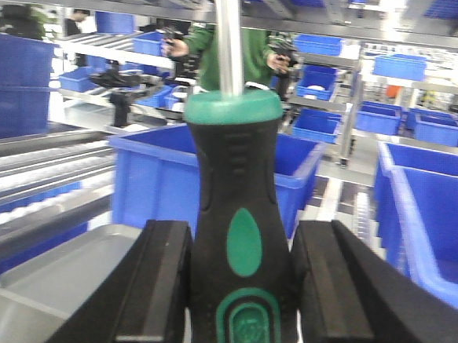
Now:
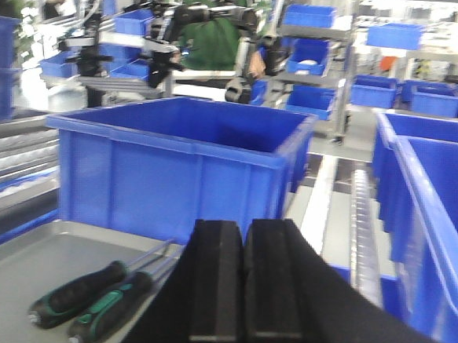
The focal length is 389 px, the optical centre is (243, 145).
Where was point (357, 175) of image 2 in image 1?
[359, 197]
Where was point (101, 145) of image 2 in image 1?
[152, 163]
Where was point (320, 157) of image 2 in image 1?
[327, 179]
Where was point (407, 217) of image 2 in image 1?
[398, 233]
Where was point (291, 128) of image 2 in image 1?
[304, 154]
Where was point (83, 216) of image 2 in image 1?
[132, 220]
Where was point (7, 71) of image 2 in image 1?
[45, 90]
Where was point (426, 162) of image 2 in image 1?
[418, 189]
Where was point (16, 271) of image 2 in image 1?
[83, 262]
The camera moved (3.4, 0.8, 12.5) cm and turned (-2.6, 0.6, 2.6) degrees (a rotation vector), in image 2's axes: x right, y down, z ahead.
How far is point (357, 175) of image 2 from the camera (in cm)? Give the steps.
In image 1: (359, 197)
Lens distortion: small
Corrected for the turn = (359, 197) rotated by (2.6, -0.6, -2.6) degrees = (356, 174)
Shift in x = 356 - 357 = -1 px, too small to triangulate
Depth by eye ~ 101.1 cm
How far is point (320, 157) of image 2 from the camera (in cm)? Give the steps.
In image 1: (327, 179)
Lens distortion: small
Corrected for the turn = (327, 179) rotated by (2.6, -0.6, -2.6) degrees = (324, 157)
Shift in x = 324 - 320 = 4 px, too small to triangulate
Depth by eye ~ 112.3 cm
